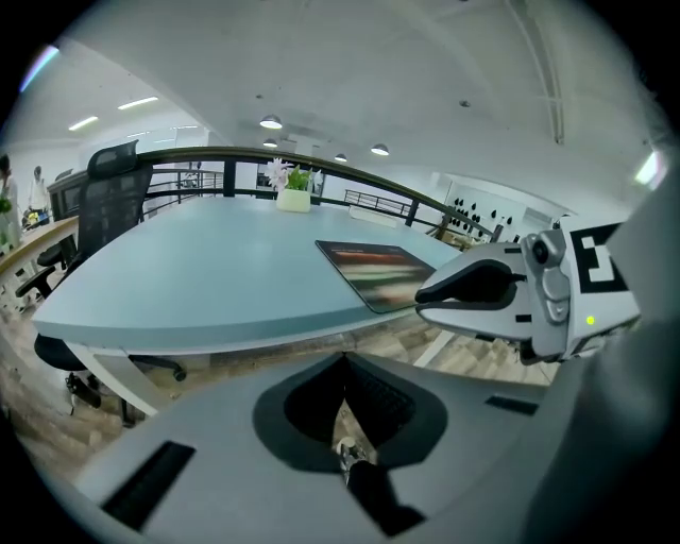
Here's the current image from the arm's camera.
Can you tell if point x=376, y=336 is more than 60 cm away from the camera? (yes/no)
yes
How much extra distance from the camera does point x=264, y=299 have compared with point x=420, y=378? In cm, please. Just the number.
8.0
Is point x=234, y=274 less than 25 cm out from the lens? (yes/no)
yes
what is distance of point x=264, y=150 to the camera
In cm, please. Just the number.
68.1
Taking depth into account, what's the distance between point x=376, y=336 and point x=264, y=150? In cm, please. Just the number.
140.5
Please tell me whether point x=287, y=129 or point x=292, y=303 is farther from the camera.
point x=287, y=129
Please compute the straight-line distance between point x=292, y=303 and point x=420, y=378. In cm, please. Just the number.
11.9
